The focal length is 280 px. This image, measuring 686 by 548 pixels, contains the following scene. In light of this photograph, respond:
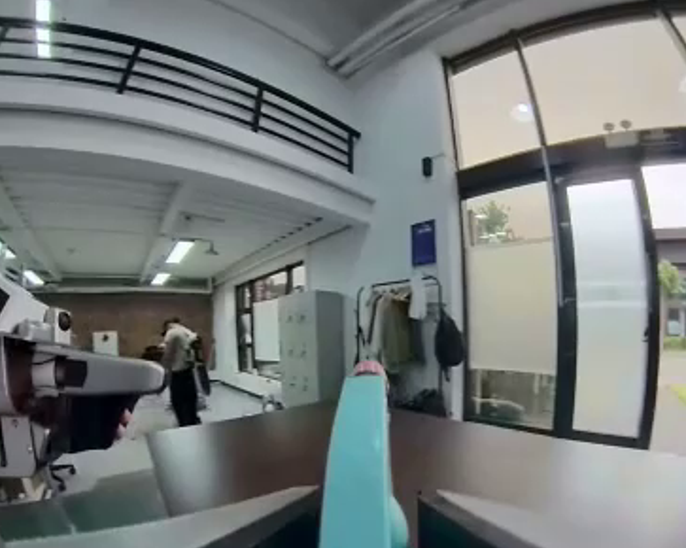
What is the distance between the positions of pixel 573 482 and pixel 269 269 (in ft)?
17.498

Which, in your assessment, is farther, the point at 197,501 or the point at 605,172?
the point at 605,172

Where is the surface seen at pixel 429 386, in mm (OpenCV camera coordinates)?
(827, 1052, 2482)

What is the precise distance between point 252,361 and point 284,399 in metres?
2.469

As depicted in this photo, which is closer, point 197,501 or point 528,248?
point 197,501

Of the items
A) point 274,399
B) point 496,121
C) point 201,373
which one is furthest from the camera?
point 274,399

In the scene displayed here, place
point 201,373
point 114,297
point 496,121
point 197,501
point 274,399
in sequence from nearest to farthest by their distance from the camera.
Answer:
point 197,501 < point 496,121 < point 201,373 < point 274,399 < point 114,297

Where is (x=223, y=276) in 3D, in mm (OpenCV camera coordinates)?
(-2669, -8, 6391)

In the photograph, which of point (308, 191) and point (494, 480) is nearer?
point (494, 480)

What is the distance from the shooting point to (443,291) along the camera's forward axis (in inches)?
101.38

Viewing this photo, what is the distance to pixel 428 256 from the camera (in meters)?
2.747

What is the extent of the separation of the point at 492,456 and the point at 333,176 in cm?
291.0

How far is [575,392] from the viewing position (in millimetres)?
1756

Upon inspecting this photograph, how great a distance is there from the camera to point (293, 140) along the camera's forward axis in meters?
3.127

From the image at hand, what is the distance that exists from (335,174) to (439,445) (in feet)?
9.372

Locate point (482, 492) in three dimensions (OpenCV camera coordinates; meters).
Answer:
(0.238, 0.364, 0.356)

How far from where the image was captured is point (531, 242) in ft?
7.531

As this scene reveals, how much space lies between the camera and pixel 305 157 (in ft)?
9.190

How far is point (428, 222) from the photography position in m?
2.801

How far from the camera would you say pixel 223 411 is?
4.373m

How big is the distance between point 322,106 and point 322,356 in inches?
120.78

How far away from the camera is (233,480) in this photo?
1.504 feet

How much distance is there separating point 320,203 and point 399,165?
3.295ft
